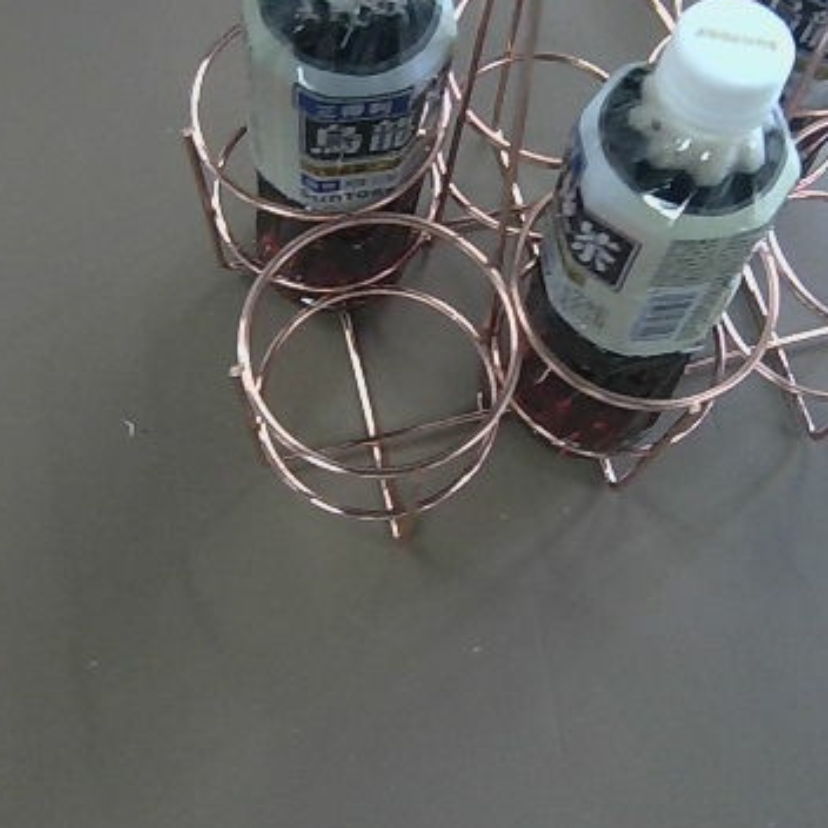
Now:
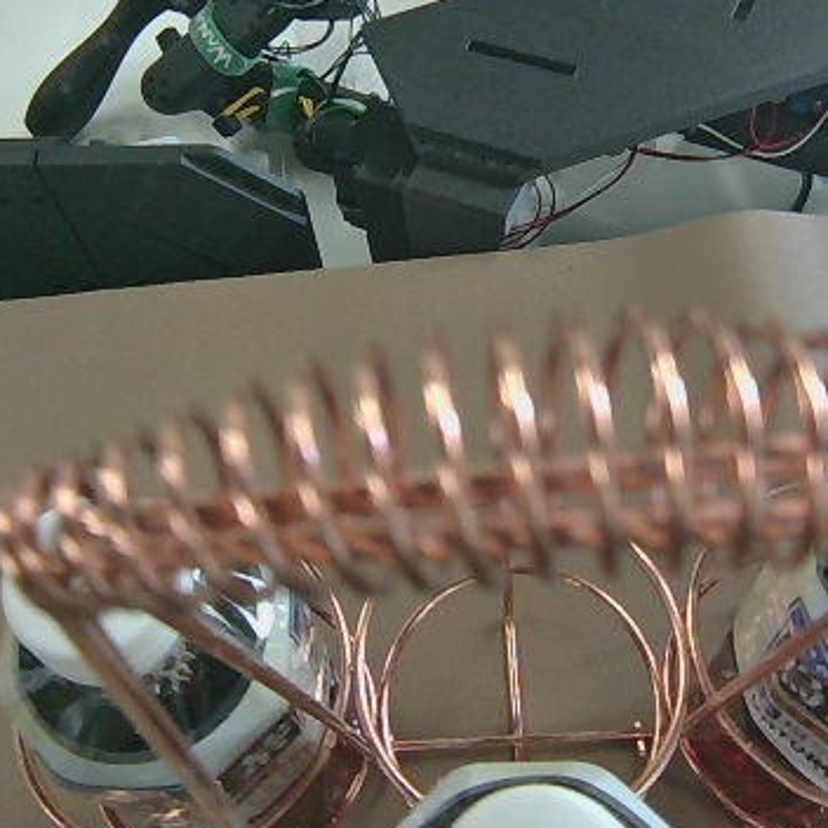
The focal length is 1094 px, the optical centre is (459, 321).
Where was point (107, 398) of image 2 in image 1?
[115, 4]
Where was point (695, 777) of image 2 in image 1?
hidden
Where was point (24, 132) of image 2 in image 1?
out of view
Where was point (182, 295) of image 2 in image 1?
out of view
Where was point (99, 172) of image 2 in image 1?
out of view
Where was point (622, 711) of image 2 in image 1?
hidden
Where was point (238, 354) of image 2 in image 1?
out of view
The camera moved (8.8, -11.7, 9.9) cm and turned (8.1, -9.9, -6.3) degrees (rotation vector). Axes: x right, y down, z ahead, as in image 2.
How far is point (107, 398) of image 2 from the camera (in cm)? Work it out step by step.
Same point in image 1: (115, 4)
Lens distortion: small
Corrected for the turn = (115, 4) rotated by (-8.1, 9.9, 6.3) degrees = (347, 151)
Parallax in y = 151 - 398 = -247 px
Pixels from centre = 151 - 321 = -170 px
Depth = (focal length · move down - pixels from centre · move ahead) / parallax = (1094 · (-11.7) - (-170) · 9.9) / (-247) = (-12799.8 - (-1683)) / (-247) = -11116.8 / (-247) = 45.0 cm
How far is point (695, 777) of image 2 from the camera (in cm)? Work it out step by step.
Same point in image 1: hidden, so can't triangulate
Estimated depth ≈ 36.3 cm
